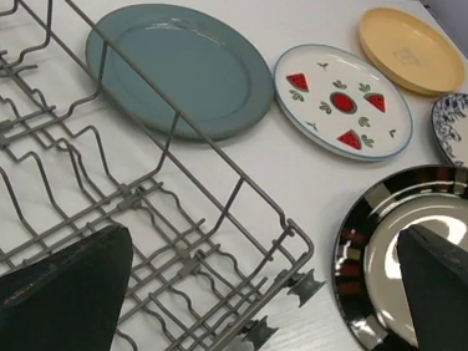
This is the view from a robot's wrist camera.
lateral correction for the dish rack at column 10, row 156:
Left.
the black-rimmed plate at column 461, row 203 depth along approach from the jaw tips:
22 centimeters.
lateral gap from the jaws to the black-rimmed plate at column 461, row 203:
19 centimeters to the right.
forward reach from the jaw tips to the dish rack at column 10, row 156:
21 centimeters.
